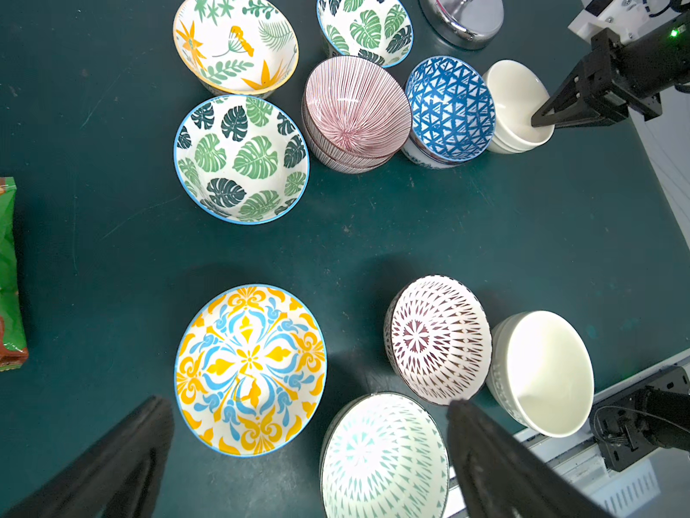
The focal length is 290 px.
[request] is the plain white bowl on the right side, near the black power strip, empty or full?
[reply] it's empty
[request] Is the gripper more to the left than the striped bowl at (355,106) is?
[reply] yes
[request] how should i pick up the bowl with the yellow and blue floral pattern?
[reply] grip it gently by the rim and keep it level so it doesn't slip or chip.
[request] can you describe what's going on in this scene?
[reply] a bunch of patterned and plain bowls are spread out on a dark green surface, some of them stacked. a black robot gripper reaches in near a white bowl at the top right, and two blurry dark fingers show at the bottom. there's also part of a green packet at the left edge.
